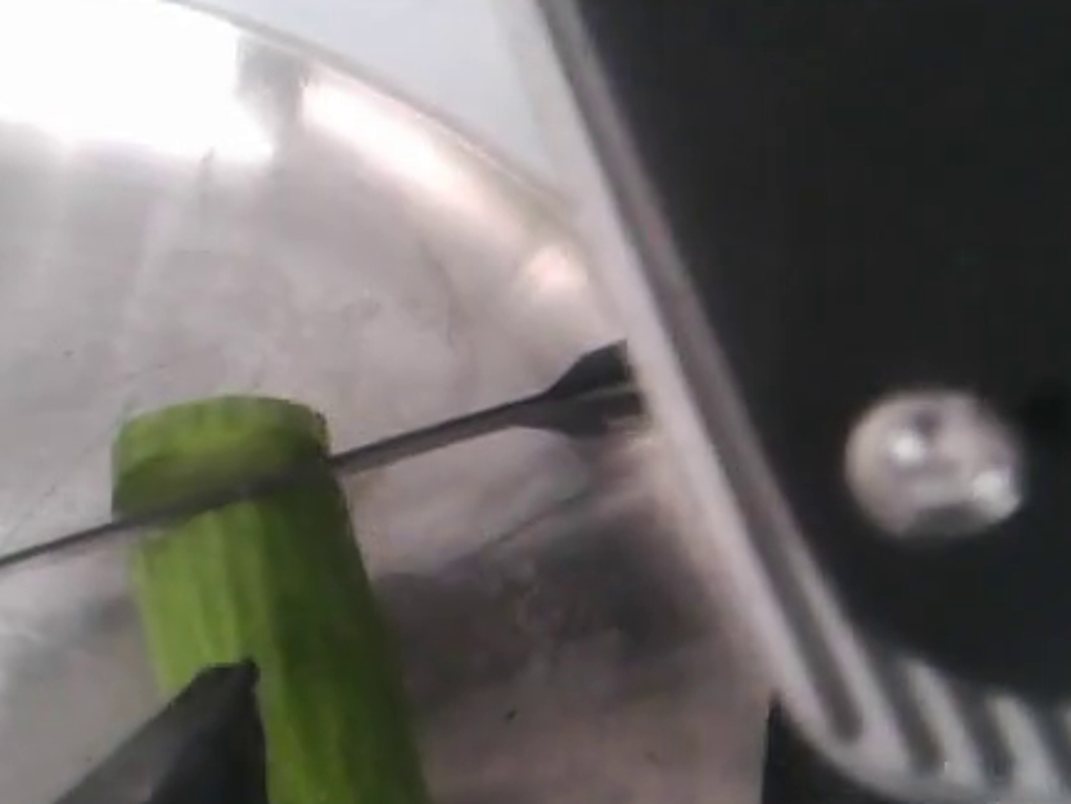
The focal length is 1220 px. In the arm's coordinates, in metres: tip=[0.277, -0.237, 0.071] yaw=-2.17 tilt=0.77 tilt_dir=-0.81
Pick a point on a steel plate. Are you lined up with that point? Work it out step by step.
Steel plate: at (13, 165)
Going straight down, the gripper lands at: (443, 802)
Offset right in the picture ~ -0.066 m
Offset up in the picture ~ 0.090 m
Picture right, in the arm's axes = (cos(yaw), sin(yaw)) = (cos(-2.17), sin(-2.17)) = (-0.564, -0.826)
Picture up, in the arm's axes = (-sin(yaw), cos(yaw)) = (0.826, -0.564)
Move = offset right * picture right + offset up * picture up = -0.066 * (-0.564, -0.826) + 0.090 * (0.826, -0.564) = (0.112, 0.004) m
Goal = tip + move = (0.277, -0.237) + (0.112, 0.004) = (0.389, -0.233) m
Length of the move = sqrt(0.112**2 + 0.004**2) = 0.112 m
Lined up (within 0.02 m)? 0.112 >= 0.02, so no
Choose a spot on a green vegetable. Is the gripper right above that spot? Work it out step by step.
Green vegetable: at (296, 708)
Going straight down, the gripper lands at: (443, 802)
Offset right in the picture ~ -0.021 m
Offset up in the picture ~ 0.005 m
Picture right, in the arm's axes = (cos(yaw), sin(yaw)) = (cos(-2.17), sin(-2.17)) = (-0.564, -0.826)
Picture up, in the arm's axes = (-sin(yaw), cos(yaw)) = (0.826, -0.564)
Move = offset right * picture right + offset up * picture up = -0.021 * (-0.564, -0.826) + 0.005 * (0.826, -0.564) = (0.016, 0.015) m
Goal = tip + move = (0.277, -0.237) + (0.016, 0.015) = (0.293, -0.222) m
Length of the move = sqrt(0.016**2 + 0.015**2) = 0.022 m
Lined up (within 0.02 m)? 0.022 >= 0.02, so no
